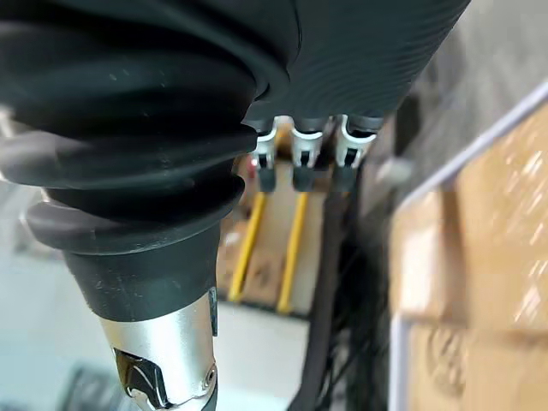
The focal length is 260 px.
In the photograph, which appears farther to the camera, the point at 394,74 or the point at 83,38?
the point at 394,74

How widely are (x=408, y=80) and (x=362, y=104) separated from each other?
0.042 feet

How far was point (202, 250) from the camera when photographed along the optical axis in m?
0.073

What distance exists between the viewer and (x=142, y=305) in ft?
0.236

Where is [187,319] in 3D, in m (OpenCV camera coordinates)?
(-0.026, 0.031, 0.082)

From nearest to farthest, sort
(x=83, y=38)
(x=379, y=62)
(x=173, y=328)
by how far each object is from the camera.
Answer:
(x=83, y=38) → (x=379, y=62) → (x=173, y=328)

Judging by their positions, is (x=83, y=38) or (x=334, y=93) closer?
(x=83, y=38)

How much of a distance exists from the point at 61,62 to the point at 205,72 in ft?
0.072

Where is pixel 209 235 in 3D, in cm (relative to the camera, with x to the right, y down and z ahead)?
(-1.7, 0.5, 7.3)

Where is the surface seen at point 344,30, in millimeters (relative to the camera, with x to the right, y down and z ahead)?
(14, -37, 50)

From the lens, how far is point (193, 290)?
7.8 cm

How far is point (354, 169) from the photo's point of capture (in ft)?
0.439

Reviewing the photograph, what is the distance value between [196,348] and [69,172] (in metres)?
0.068

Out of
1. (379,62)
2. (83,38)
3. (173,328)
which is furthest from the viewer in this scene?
(173,328)

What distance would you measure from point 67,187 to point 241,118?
3.9 cm

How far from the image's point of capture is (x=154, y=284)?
6.9cm

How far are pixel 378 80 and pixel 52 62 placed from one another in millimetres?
67

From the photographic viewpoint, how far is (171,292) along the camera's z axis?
73 millimetres

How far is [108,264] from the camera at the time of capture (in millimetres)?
64

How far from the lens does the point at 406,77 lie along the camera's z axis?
0.067 meters

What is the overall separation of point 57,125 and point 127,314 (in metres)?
0.051

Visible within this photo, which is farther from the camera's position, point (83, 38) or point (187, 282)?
point (187, 282)

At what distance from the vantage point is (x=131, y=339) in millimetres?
78
